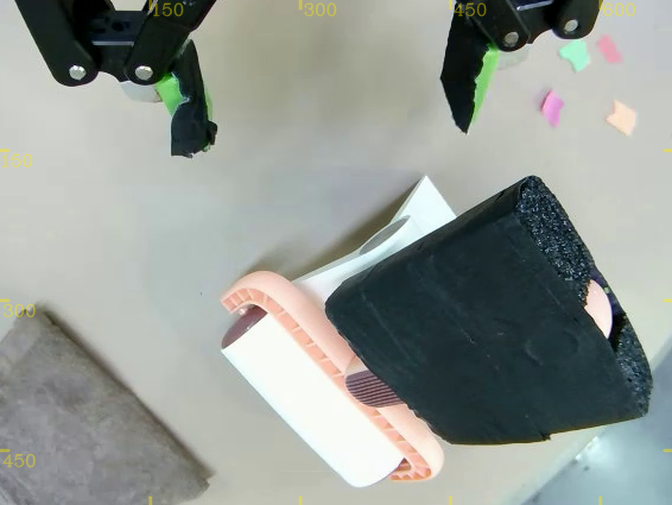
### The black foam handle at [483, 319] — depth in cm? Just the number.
10.8

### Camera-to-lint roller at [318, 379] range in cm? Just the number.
18.1

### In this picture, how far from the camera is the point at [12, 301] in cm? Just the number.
22.1

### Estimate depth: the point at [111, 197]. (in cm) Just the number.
22.2

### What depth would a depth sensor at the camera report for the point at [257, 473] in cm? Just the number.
25.5

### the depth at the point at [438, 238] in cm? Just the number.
10.9

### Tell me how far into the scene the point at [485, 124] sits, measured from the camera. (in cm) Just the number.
24.4

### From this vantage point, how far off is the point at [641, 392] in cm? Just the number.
9.6

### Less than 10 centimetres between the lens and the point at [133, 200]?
no

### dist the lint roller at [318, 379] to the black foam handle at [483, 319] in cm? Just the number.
9.5

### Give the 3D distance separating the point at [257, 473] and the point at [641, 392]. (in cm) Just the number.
23.5

